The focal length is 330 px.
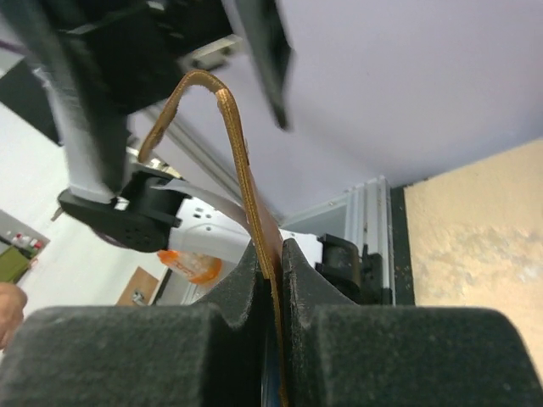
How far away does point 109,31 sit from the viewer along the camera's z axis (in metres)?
0.17

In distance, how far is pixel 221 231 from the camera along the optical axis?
1.402ft

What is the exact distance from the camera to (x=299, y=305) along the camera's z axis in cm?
7.5

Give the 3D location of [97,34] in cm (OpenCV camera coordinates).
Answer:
(-9.4, -9.0, 17.1)

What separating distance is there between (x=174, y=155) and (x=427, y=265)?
1.794 feet

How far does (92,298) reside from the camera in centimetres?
238.7

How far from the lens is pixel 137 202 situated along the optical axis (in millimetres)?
399

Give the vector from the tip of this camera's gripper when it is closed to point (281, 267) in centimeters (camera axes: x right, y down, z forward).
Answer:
(0.3, 0.4, -3.7)

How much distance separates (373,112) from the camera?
1.975ft

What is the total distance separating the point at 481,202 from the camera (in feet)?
1.73

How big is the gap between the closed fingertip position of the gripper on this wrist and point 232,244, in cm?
29.1

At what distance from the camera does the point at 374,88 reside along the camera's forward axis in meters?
0.57

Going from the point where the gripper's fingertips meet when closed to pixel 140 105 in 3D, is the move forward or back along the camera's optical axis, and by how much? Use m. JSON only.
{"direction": "forward", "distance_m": 0.050}

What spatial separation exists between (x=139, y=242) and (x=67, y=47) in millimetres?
297

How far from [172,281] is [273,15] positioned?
2.89 m

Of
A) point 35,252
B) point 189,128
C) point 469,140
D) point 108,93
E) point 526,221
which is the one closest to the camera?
point 108,93

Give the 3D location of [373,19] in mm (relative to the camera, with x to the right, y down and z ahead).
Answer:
(145, -282, 494)

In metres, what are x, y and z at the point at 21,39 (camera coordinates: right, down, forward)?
(-0.119, -0.079, 0.153)

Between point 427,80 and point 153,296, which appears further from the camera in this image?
point 153,296

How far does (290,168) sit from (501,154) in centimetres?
39.4

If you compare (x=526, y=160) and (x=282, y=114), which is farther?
(x=526, y=160)

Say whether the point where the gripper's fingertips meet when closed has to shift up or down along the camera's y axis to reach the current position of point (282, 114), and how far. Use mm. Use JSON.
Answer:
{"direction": "up", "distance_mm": 56}

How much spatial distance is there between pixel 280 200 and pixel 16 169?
232.1 centimetres

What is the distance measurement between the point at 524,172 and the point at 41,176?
2.78 meters

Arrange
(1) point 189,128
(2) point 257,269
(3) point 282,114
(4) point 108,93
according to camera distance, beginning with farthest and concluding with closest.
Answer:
1. (1) point 189,128
2. (4) point 108,93
3. (3) point 282,114
4. (2) point 257,269

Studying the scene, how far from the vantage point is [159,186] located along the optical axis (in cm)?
41.6

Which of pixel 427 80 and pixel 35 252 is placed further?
pixel 35 252
